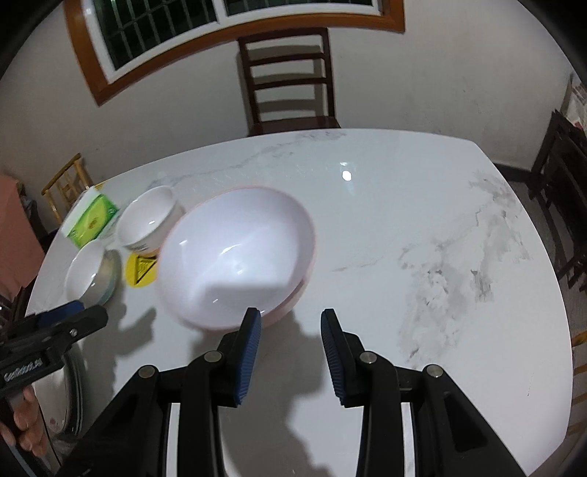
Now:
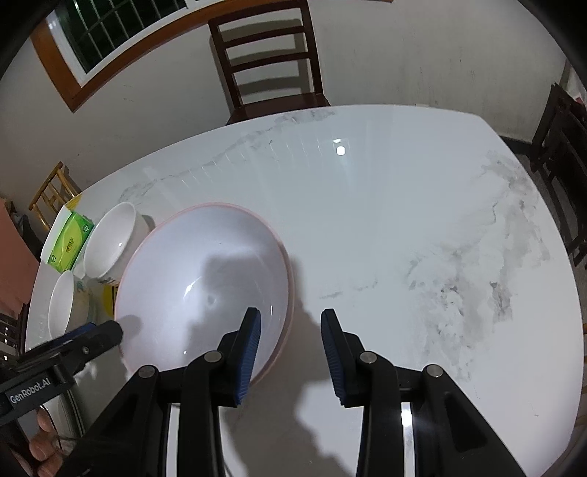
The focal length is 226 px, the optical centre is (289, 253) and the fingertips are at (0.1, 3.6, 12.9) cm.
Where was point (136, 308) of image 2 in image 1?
[172, 273]
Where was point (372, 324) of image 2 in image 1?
[370, 294]
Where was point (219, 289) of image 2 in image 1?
[246, 259]
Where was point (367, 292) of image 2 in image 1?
[366, 269]
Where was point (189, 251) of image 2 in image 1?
[226, 224]
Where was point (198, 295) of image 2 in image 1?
[228, 263]
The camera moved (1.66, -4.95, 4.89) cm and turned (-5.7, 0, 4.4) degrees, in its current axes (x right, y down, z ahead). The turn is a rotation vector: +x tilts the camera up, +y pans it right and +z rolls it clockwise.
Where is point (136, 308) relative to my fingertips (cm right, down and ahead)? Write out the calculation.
In image 1: (172, 273)
Lens distortion: too large to triangulate
Depth by eye ≈ 15.7 cm
Right of the camera ≈ -13.1 cm
Down from the camera ≈ 4.7 cm
From the fingertips = (right, down, depth) - fingertips = (-13.1, 4.7, 15.7) - (0.1, 3.6, 12.9) = (-13.2, 1.1, 2.8) cm
If I closed now, would that point be between the fingertips? no
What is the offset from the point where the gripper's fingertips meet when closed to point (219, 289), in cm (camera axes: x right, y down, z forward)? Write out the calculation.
In image 1: (246, 259)
Lens distortion: small
Without the rotation = (246, 259) rotated by (5.7, 0, -4.4) degrees = (246, 240)
Parallax in y = 240 - 289 = -49 px
Pixels from centre = 240 - 253 = -13 px
Depth = (focal length * move down - pixels from centre * move ahead) / parallax = (226 * (-4.95) - (-13) * 4.89) / (-49) = (-1118.7 - (-63.57)) / (-49) = -1055.13 / (-49) = 21.5 cm
Right of the camera ≈ -7.0 cm
Down from the camera ≈ 3.5 cm
From the fingertips = (right, down, depth) - fingertips = (-7.0, 3.5, 21.5) - (0.1, 3.6, 12.9) = (-7.1, -0.1, 8.6) cm
If I closed now, would that point be between the fingertips? no
